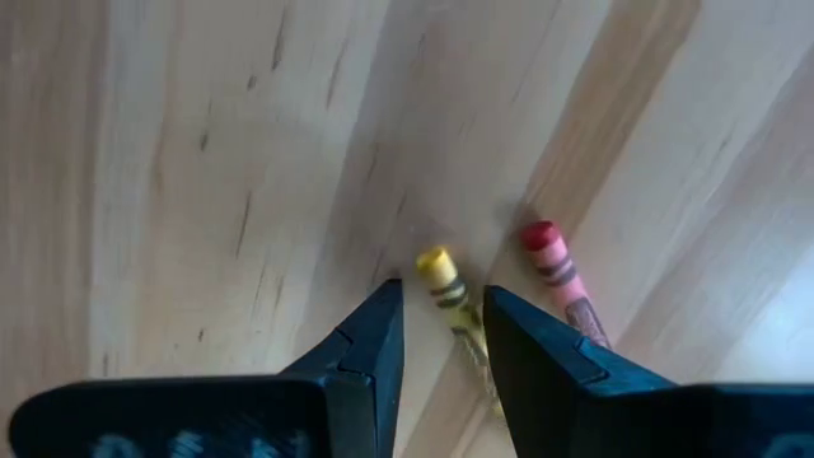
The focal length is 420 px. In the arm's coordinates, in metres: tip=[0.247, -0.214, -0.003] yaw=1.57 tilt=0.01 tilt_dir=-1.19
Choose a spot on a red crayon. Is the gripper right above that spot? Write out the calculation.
Red crayon: at (541, 235)
Spot straight below the gripper: (452, 292)
Offset right in the image: about 0.021 m
Offset up in the image: about 0.018 m
Image right, in the arm's axes = (cos(yaw), sin(yaw)) = (cos(1.57), sin(1.57)) = (0.001, 1.000)
Image up, in the arm's axes = (-sin(yaw), cos(yaw)) = (-1.000, 0.001)
Move = offset right * image right + offset up * image up = 0.021 * (0.001, 1.000) + 0.018 * (-1.000, 0.001) = (-0.018, 0.021) m
Target = tip + move = (0.247, -0.214) + (-0.018, 0.021) = (0.229, -0.193) m
Length of the move = sqrt((-0.018)^2 + 0.021^2) = 0.028 m
Lined up (within 0.02 m)? 0.028 >= 0.02, so no
